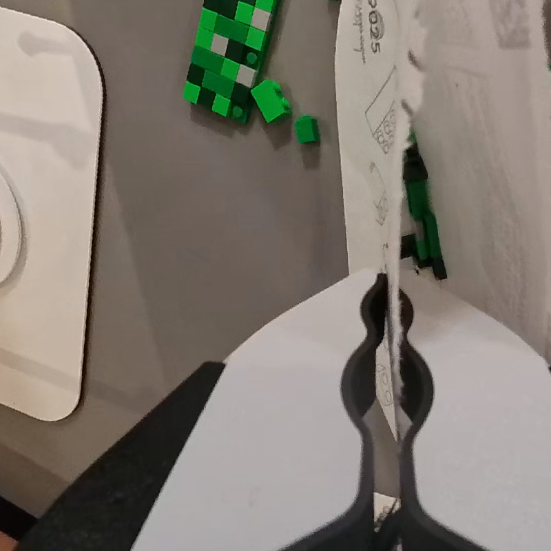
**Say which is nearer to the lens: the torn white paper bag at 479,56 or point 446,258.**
torn white paper bag at 479,56

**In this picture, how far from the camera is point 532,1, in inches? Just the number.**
3.2

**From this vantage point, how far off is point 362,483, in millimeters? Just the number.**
72

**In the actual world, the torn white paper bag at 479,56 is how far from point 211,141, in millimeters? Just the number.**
217

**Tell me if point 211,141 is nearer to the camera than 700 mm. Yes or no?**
Yes

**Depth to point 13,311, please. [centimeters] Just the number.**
36.4

